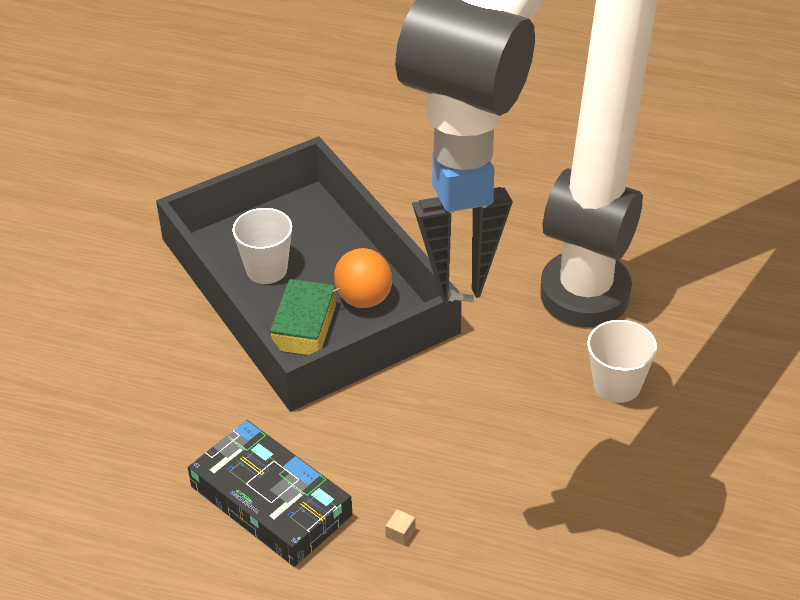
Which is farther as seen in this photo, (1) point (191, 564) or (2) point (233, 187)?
(2) point (233, 187)

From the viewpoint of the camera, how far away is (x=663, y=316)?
2.14m

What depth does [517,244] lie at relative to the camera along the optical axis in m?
2.24

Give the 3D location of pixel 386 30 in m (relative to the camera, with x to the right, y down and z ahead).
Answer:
(-0.022, -0.442, 2.601)

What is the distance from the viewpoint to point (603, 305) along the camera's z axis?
6.906 feet

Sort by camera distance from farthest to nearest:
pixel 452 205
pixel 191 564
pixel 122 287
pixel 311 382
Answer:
1. pixel 122 287
2. pixel 311 382
3. pixel 191 564
4. pixel 452 205

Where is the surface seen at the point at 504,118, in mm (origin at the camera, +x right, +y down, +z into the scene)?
(161, -279, 2437)

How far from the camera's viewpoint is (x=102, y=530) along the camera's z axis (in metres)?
1.90

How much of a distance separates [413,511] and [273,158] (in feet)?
1.99

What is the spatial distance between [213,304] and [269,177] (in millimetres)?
230

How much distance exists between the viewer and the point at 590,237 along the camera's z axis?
2.02 m

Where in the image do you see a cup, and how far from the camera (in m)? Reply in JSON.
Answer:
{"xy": [622, 354], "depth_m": 2.056}

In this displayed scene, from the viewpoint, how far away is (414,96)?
2.48 metres

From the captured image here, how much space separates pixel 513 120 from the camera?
95.79 inches

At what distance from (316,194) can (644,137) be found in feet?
1.66

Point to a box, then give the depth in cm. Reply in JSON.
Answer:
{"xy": [270, 492], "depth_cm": 189.0}

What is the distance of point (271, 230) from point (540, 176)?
1.379 ft

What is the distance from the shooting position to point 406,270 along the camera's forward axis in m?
2.17

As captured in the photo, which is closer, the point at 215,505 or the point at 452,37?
the point at 452,37
